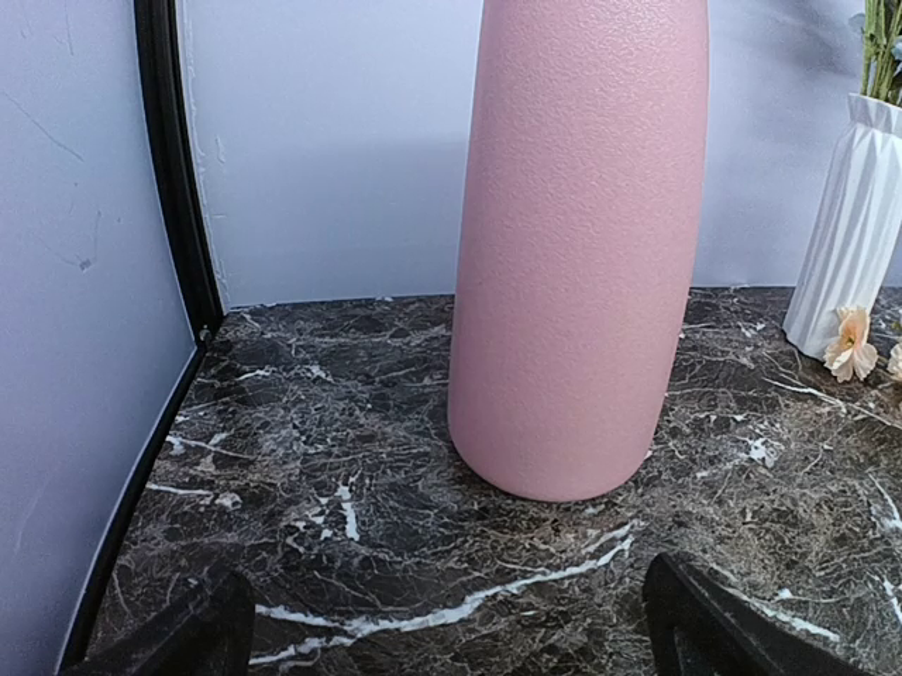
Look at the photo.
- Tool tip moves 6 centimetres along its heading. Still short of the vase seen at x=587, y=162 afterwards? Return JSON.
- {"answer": true}
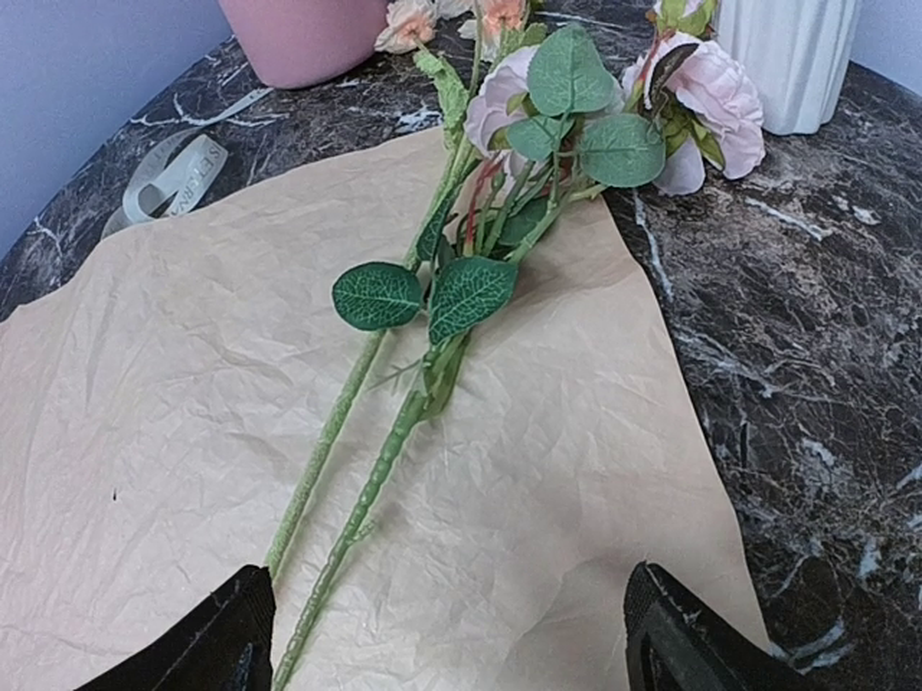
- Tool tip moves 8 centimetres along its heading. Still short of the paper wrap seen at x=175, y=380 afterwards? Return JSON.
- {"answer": true}
